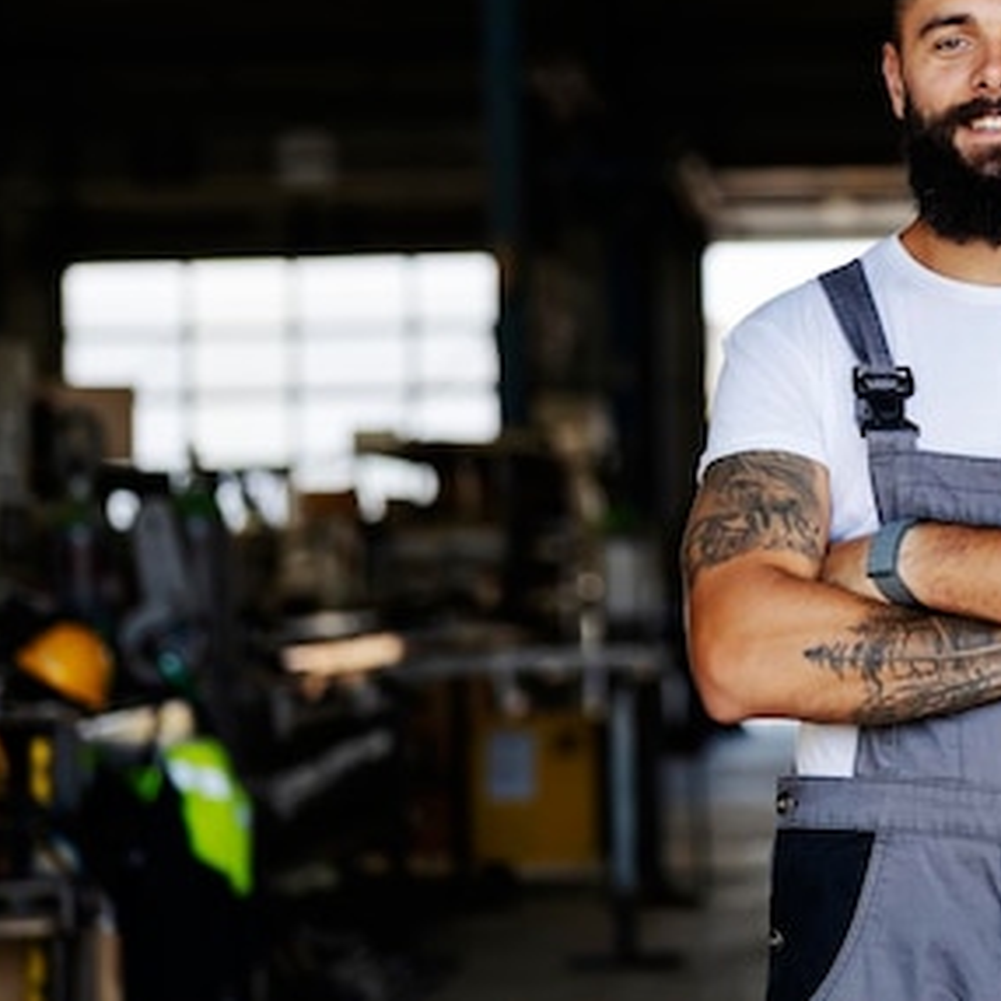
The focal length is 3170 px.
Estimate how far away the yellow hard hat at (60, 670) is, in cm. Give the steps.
Edges: (19, 649), (107, 703)
Actual size ≈ 19.5 cm
Apparent size = √((107 - 19)² + (703 - 649)²) = 103 px
Depth = focal length × actual size / apparent size = 3170 × 19.5 / 103 = 600.1 cm
